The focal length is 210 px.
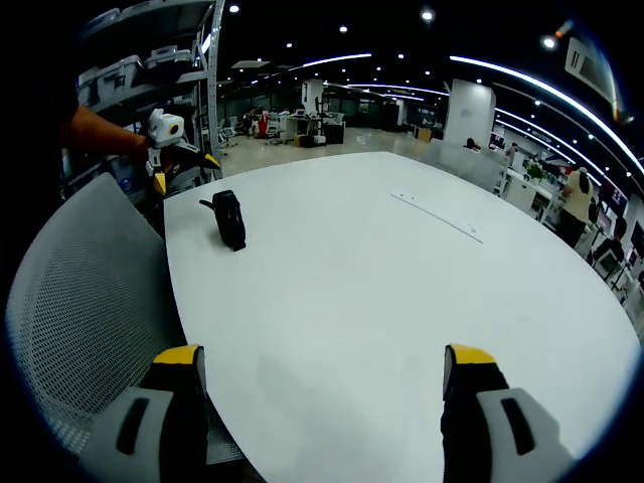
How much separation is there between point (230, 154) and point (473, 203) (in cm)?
448.8

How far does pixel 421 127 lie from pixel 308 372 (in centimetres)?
674.0

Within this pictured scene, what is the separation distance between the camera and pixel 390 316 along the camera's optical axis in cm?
26.4

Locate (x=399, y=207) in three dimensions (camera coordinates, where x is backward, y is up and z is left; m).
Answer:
(-0.526, 0.107, -0.196)

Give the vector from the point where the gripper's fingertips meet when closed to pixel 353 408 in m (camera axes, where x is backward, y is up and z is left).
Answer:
(-0.044, -0.099, -0.025)

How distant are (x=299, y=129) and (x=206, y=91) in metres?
4.276

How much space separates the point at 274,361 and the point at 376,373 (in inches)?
4.51

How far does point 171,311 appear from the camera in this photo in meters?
0.264

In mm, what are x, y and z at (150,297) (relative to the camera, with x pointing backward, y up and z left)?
(-239, -75, 267)

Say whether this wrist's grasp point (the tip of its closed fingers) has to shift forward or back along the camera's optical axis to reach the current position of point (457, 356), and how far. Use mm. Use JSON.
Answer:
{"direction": "back", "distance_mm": 41}

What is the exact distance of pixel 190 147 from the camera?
363mm

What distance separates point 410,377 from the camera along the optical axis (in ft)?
0.637

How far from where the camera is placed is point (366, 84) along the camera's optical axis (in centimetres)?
493.0

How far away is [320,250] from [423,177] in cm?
65.7

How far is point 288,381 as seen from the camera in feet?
0.627

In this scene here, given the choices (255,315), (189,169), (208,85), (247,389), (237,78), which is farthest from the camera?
(237,78)

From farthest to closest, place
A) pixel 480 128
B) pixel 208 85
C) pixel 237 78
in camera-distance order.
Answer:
1. pixel 237 78
2. pixel 480 128
3. pixel 208 85

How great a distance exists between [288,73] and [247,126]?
2.084 meters

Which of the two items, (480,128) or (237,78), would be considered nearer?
(480,128)

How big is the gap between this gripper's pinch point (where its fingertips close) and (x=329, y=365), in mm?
107

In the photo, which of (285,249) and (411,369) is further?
(285,249)

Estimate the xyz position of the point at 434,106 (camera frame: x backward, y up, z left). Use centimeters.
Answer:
(-453.6, 412.5, -316.5)

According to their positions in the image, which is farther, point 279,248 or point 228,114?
point 228,114

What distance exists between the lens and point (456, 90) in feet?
11.123

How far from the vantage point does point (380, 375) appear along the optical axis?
199mm

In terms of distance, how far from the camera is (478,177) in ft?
2.974

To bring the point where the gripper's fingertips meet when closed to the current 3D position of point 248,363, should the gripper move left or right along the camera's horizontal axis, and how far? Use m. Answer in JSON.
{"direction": "left", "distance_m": 0.090}
